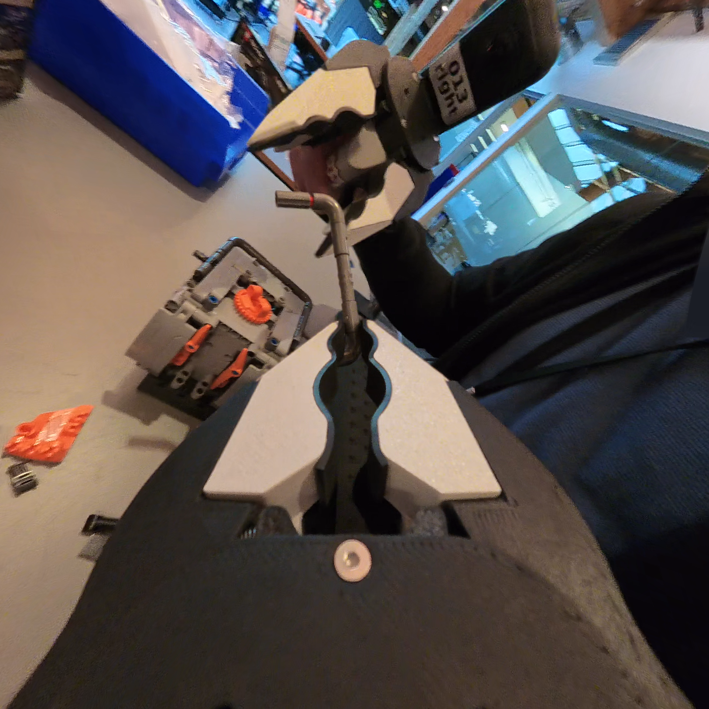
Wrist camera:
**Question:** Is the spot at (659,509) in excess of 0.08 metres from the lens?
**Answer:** yes

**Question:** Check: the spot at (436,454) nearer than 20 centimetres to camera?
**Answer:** yes

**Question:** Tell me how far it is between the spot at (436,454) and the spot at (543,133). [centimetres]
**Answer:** I'd say 498.5 centimetres.

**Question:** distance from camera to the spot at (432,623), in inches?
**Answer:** Estimated at 1.7 inches.

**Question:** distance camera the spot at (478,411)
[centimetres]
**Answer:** It's about 8.3 centimetres away.

